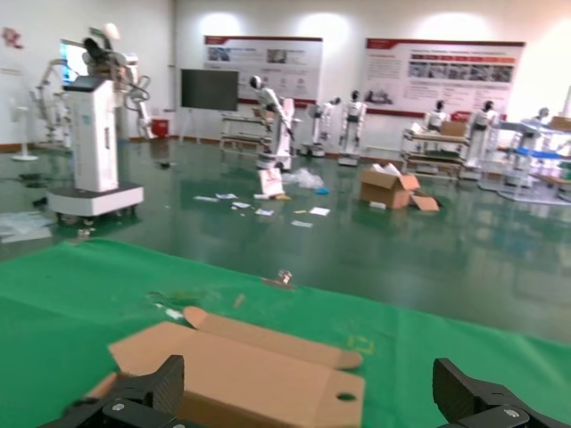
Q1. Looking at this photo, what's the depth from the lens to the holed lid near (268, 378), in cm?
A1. Approx. 44.7 cm.

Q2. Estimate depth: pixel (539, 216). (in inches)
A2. Approx. 170.9 in.

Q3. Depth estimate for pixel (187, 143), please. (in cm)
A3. Approx. 696.1 cm.

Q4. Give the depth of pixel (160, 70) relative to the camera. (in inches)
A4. Approx. 261.8 in.

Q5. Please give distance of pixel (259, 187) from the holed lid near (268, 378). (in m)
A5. Approx. 4.082 m.

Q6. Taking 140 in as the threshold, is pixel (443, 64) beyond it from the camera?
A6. Yes.

